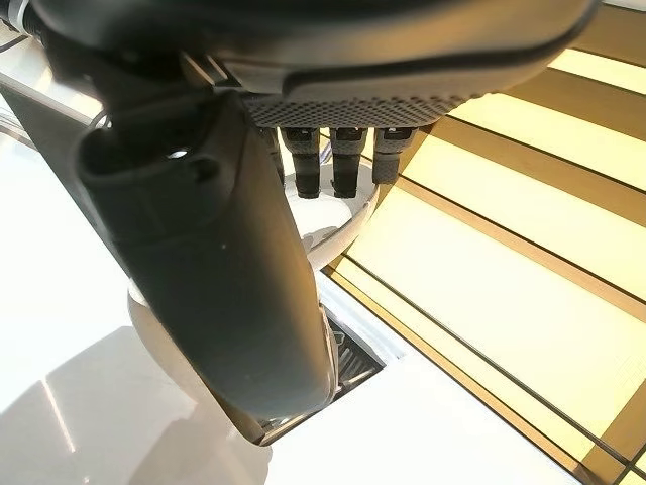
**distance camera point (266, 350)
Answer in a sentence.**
The camera depth at point (266, 350) is 2.8 inches.

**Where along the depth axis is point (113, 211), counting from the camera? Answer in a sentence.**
The estimated depth of point (113, 211) from the camera is 1.9 inches.

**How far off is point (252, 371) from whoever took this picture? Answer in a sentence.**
The estimated depth of point (252, 371) from the camera is 2.9 inches.

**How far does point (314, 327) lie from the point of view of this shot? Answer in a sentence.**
Looking through the camera, point (314, 327) is about 3.2 inches away.

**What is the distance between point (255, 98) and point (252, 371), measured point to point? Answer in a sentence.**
As the crow flies, point (255, 98) to point (252, 371) is 2.4 inches.

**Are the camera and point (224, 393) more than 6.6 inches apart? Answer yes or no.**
No.

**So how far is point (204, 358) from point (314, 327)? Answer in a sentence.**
In the real scene, point (204, 358) and point (314, 327) are separated by 1.1 inches, point to point.

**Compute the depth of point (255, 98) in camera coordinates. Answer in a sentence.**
The distance from the camera to point (255, 98) is 2.4 inches.

